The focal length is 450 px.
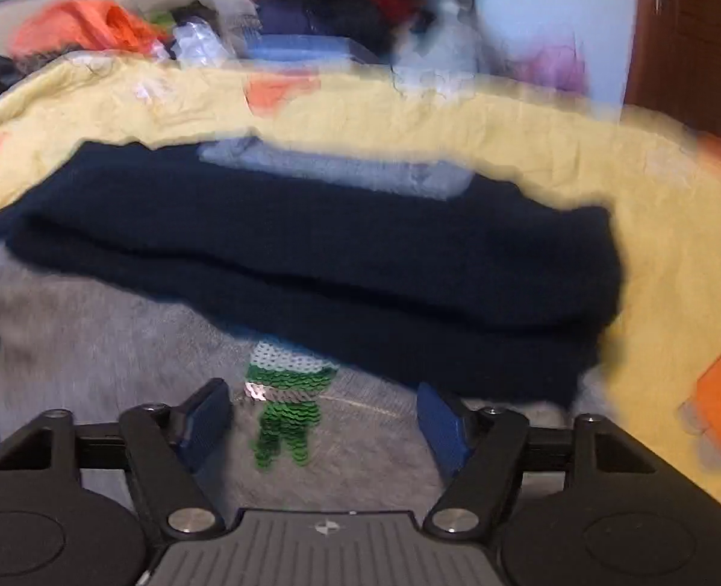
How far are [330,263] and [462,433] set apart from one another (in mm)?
116

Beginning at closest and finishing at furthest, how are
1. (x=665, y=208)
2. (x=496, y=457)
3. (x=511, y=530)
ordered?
1. (x=511, y=530)
2. (x=496, y=457)
3. (x=665, y=208)

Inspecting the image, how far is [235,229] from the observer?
8.29 inches

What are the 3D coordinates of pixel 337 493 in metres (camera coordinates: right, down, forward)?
(-0.006, 0.059, 0.122)

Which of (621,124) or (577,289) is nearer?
(577,289)

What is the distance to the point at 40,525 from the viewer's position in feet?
0.14

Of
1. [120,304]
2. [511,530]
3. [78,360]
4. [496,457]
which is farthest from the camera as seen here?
[120,304]

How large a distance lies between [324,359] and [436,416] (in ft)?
0.21

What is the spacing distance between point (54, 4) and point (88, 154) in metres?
0.89

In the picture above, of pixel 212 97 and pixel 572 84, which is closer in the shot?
pixel 212 97

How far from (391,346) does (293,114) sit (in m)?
0.31

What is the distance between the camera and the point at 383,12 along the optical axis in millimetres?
1412

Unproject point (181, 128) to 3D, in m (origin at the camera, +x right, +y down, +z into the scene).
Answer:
(-0.171, -0.159, 0.386)

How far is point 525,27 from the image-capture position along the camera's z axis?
5.720 ft

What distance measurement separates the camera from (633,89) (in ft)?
5.48

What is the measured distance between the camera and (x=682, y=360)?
0.535 feet

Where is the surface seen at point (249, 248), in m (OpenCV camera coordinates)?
(-0.051, -0.021, 0.202)

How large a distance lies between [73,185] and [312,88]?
0.31 metres

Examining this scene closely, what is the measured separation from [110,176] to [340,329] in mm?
192

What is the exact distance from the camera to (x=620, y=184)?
1.009 feet

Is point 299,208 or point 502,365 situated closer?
point 502,365

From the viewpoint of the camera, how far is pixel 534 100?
46.6 centimetres

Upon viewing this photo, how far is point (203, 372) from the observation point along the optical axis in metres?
0.16
